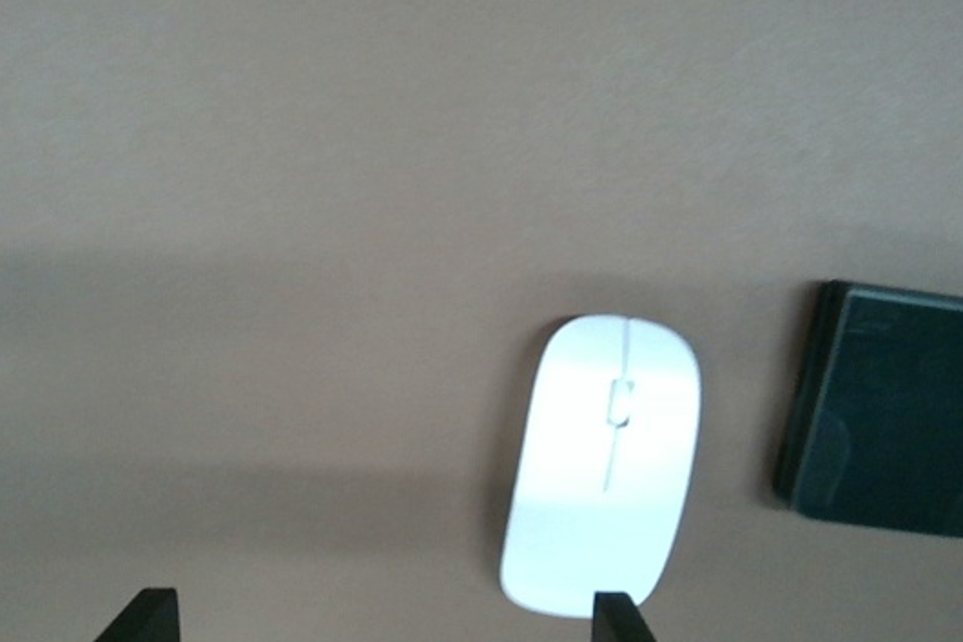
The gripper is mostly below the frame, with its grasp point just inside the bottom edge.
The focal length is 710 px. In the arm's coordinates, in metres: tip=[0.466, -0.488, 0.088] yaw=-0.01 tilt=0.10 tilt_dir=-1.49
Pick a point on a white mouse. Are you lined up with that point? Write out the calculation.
White mouse: pixel (612, 428)
Where the gripper would land: (399, 487)
Error right in the image ≈ 0.070 m
Error up in the image ≈ 0.028 m
Image right, in the arm's axes = (cos(yaw), sin(yaw)) = (cos(-0.01), sin(-0.01)) = (1.000, -0.010)
Image up, in the arm's axes = (-sin(yaw), cos(yaw)) = (0.010, 1.000)
Move = error right × image right + error up × image up = 0.070 × (1.000, -0.010) + 0.028 × (0.010, 1.000) = (0.070, 0.027) m
New position = tip + move = (0.466, -0.488) + (0.070, 0.027) = (0.536, -0.461) m
Length of the move = √(0.070² + 0.027²) = 0.075 m
Lined up (within 0.02 m)? 0.075 ≥ 0.02, so no
